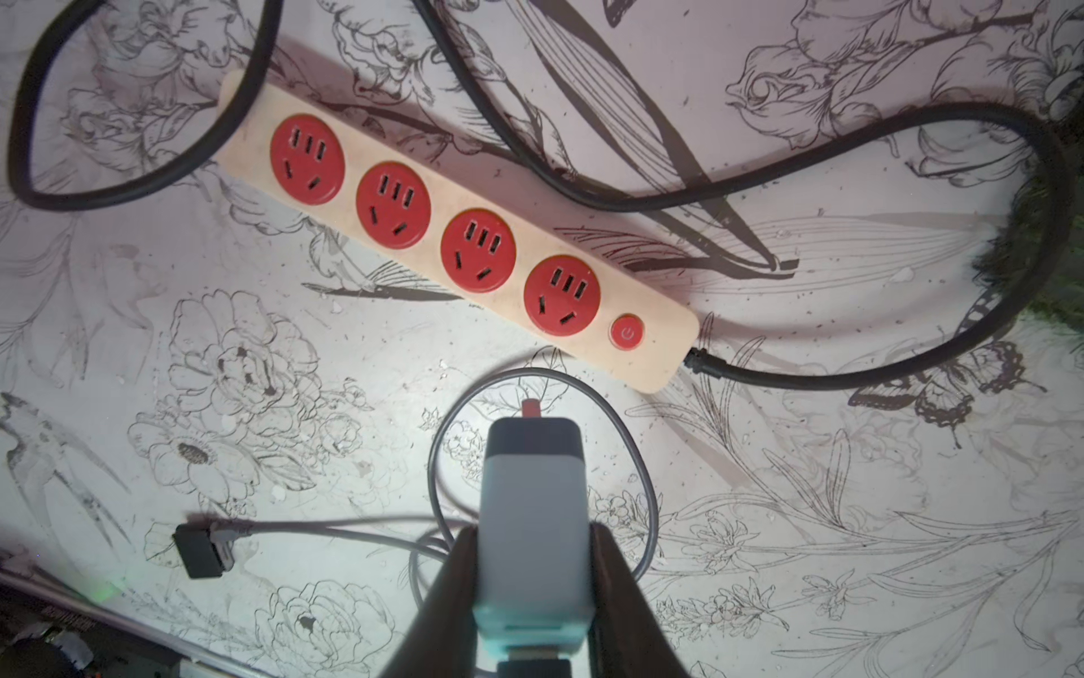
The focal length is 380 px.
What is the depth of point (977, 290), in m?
0.190
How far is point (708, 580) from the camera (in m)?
0.253
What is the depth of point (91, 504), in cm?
29.7
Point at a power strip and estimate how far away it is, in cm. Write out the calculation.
Location: (295, 151)
Edges: (437, 282), (482, 198)
Span in pixels = √((482 − 437)² + (282 − 198)²) = 95 px
Real span ≈ 4.4 cm
Depth = focal length × real span ÷ span in pixels = 380 × 4.4 ÷ 95 = 17.6 cm
